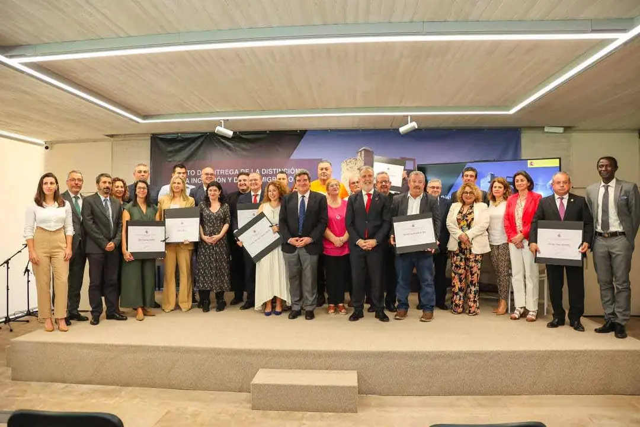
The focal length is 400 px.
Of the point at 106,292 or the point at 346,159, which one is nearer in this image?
the point at 106,292

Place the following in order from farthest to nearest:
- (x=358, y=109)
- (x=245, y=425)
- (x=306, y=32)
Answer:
(x=358, y=109) > (x=306, y=32) > (x=245, y=425)

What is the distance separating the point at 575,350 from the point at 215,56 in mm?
4076

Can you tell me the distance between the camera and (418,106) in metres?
5.54

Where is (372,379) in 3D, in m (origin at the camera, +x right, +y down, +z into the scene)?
(0.42, 1.34, 3.24)

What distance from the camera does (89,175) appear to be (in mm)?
7430

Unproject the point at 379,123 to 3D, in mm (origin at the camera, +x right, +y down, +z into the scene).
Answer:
(950, -1432, 6410)

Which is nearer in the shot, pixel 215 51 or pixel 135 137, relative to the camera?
pixel 215 51

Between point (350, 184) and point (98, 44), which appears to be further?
point (350, 184)

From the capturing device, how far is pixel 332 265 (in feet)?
14.2

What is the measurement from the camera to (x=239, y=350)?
3.32 meters

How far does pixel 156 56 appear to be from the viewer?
3850 millimetres

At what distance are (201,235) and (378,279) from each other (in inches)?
80.2

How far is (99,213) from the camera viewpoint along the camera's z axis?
13.6ft

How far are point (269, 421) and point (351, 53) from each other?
10.5 feet

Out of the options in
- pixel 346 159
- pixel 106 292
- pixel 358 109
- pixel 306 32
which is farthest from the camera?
pixel 346 159

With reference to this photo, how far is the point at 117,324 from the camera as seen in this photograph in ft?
13.3

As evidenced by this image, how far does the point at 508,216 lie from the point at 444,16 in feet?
7.05

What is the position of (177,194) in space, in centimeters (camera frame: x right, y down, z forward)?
(-163, -22, 459)

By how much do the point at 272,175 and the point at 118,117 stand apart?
2.51 m

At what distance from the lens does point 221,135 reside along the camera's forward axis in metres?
6.95

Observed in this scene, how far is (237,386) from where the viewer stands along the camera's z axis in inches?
131

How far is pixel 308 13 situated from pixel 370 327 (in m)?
2.80
